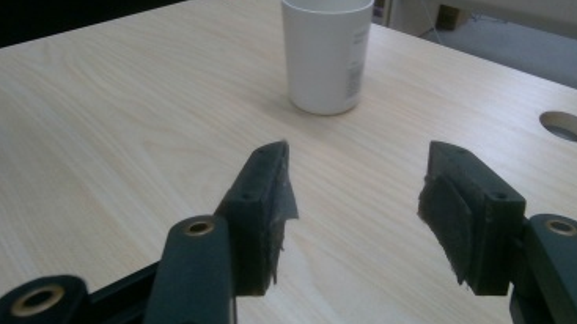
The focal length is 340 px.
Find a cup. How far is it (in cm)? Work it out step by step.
Pixel: (316, 54)
Edges: (285, 49), (366, 42)
Size in the image = √((366 - 285)² + (49 - 42)²) = 81 px
Physical size ≈ 6.8 cm
Depth = focal length × physical size / size in the image = 340 × 6.8 / 81 = 28.5 cm
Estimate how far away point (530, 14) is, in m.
1.366
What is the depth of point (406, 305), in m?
0.185
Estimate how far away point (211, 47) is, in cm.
41.4
